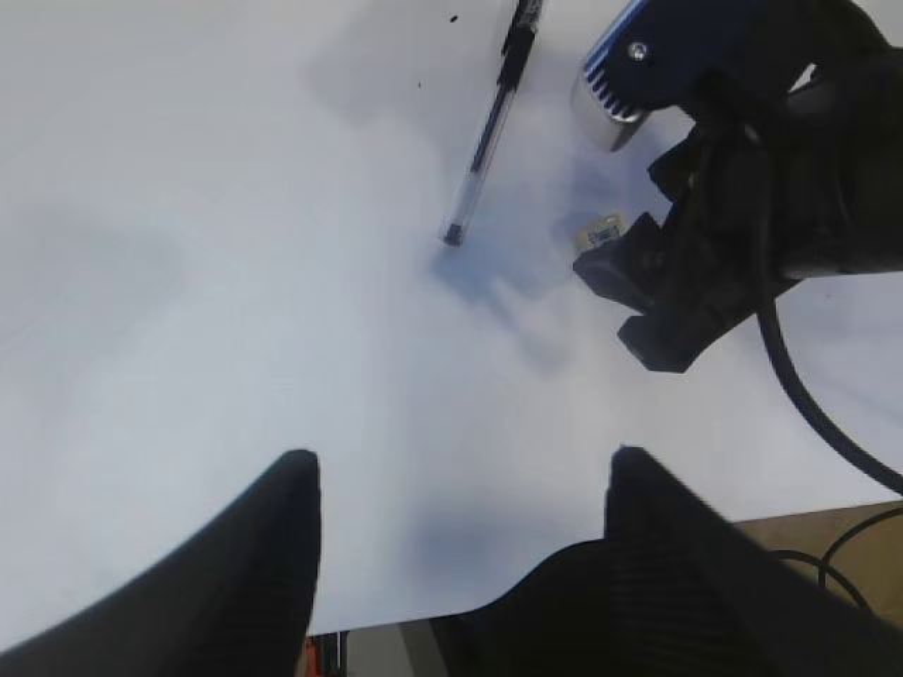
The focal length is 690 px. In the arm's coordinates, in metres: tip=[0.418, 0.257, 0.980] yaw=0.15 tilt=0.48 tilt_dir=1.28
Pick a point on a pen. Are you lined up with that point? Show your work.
Pen: pixel (522, 34)
Where the gripper would land: (363, 412)
Offset right in the image ≈ 0.074 m
Offset up in the image ≈ 0.184 m
Image right, in the arm's axes = (cos(yaw), sin(yaw)) = (cos(0.15), sin(0.15)) = (0.989, 0.149)
Image up, in the arm's axes = (-sin(yaw), cos(yaw)) = (-0.149, 0.989)
Move = offset right × image right + offset up × image up = 0.074 × (0.989, 0.149) + 0.184 × (-0.149, 0.989) = (0.046, 0.193) m
Goal = tip + move = (0.418, 0.257) + (0.046, 0.193) = (0.464, 0.450) m
Distance to move = √(0.046² + 0.193²) = 0.198 m
Lined up (within 0.02 m)? 0.198 ≥ 0.02, so no
